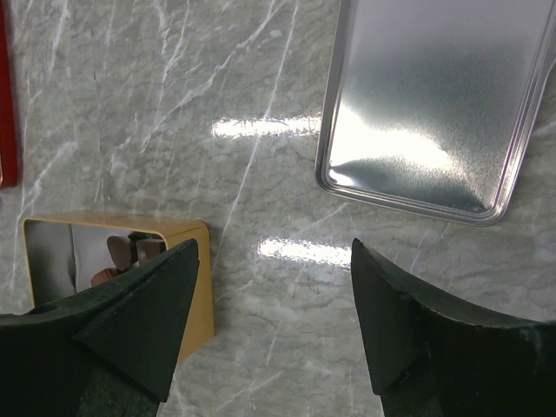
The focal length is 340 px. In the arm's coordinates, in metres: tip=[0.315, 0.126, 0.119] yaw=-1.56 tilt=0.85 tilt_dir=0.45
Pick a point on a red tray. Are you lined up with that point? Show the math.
Red tray: pixel (9, 147)
Spot straight below the gripper: (344, 214)
Gap right in the picture: about -0.397 m
Gap up in the picture: about 0.055 m
Picture right, in the arm's axes = (cos(yaw), sin(yaw)) = (cos(-1.56), sin(-1.56)) = (0.011, -1.000)
Picture up, in the arm's axes = (-sin(yaw), cos(yaw)) = (1.000, 0.011)
Move = gap right * picture right + gap up * picture up = -0.397 * (0.011, -1.000) + 0.055 * (1.000, 0.011) = (0.051, 0.398) m
Target = tip + move = (0.315, 0.126) + (0.051, 0.398) = (0.366, 0.524) m
Distance to move = sqrt(0.051^2 + 0.398^2) = 0.401 m
Lined up (within 0.02 m)? 0.401 >= 0.02, so no
